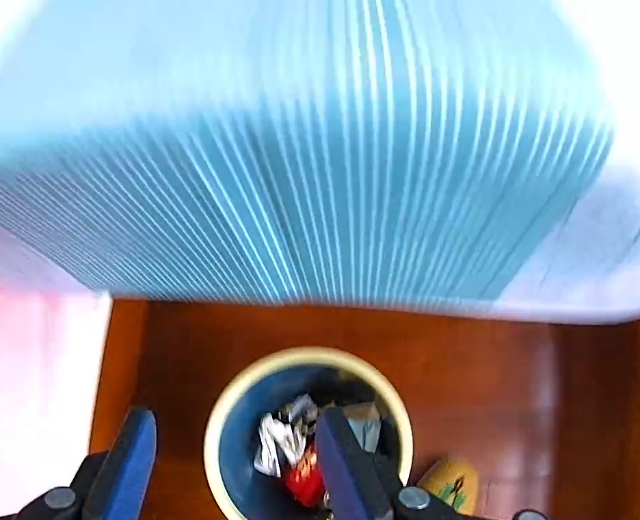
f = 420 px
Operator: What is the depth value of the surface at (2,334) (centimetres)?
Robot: 30.0
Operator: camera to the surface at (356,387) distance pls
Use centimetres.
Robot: 51.7
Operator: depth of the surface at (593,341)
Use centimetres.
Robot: 66.5
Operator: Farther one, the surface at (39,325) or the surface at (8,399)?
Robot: surface at (39,325)
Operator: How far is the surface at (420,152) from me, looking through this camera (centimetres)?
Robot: 10.1
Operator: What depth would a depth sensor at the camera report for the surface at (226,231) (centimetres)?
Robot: 14.5
